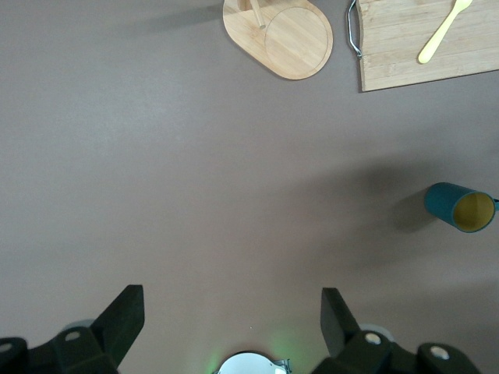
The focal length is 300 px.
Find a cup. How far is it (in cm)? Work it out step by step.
Position in the image: (468, 209)
Opposite edges: (449, 224), (469, 188)
Size in the image = sqrt((469 - 449)**2 + (224 - 188)**2) = 41 px
Physical size ~ 7.5 cm
Distance = focal length * physical size / size in the image = 300 * 7.5 / 41 = 54.9 cm
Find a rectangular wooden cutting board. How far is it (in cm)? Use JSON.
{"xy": [398, 27], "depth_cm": 55.7}
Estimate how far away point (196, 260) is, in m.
0.669
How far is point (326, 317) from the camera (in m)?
0.140
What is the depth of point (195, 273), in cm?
67.6
